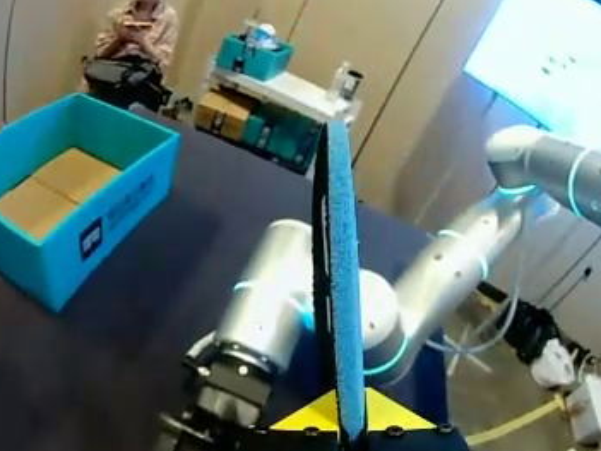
Find the distance between point (x=76, y=246) and the camera. Tell me briefly.
Answer: It's about 0.444 metres away.
Length of the straight line joining point (x=255, y=258) and point (x=368, y=57)? Tell me briefly.
Answer: About 1.873 metres, straight-line.
Between point (x=76, y=246) and point (x=529, y=198), how far is it? Tell me briefly.
Answer: Straight line: 0.684 metres.
